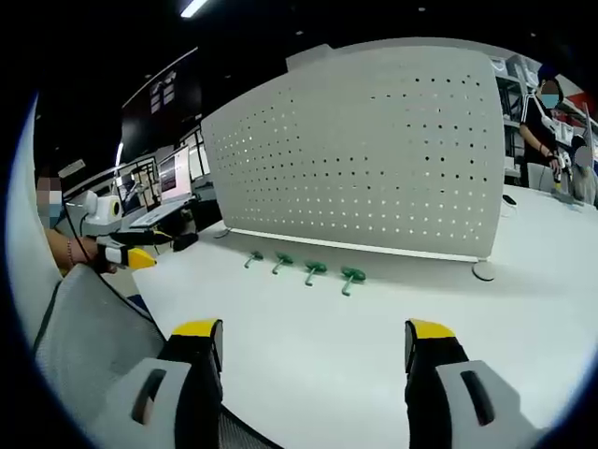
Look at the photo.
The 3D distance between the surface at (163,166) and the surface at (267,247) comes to 838 mm.
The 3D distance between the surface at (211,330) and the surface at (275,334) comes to 169 mm.
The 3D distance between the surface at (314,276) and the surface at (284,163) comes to 237 mm.
